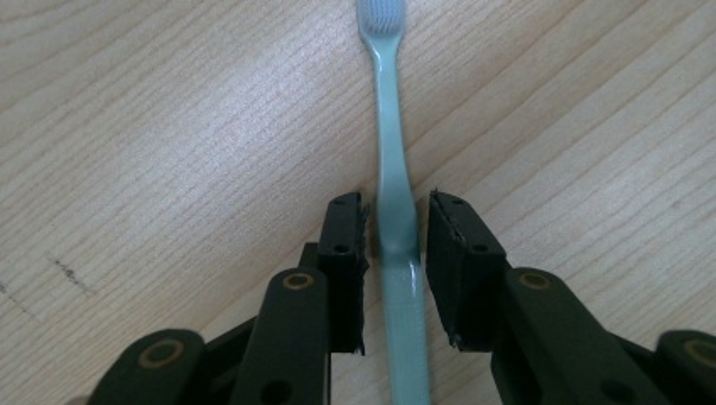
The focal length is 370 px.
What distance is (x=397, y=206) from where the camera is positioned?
0.092 m

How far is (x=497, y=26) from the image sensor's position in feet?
0.333

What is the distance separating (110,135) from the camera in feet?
0.351

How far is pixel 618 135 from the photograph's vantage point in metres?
0.108

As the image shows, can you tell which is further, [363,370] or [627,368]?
[363,370]

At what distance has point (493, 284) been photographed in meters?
0.074

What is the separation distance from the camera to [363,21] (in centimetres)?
9.7

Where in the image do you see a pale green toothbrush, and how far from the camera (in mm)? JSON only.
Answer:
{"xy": [392, 159], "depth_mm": 102}

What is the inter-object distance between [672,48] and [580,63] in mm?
26

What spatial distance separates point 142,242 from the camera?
11.5cm

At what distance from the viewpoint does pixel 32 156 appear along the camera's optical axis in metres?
0.108

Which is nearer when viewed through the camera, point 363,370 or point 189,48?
point 189,48

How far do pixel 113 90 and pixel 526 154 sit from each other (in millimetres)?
122

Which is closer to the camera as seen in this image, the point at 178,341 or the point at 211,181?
the point at 178,341

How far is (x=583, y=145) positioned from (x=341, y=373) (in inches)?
4.20

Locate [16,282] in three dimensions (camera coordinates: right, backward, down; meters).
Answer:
(-0.110, -0.117, 0.026)

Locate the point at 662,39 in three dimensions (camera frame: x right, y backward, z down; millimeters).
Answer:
(86, -102, -46)

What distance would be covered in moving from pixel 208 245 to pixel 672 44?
148 millimetres
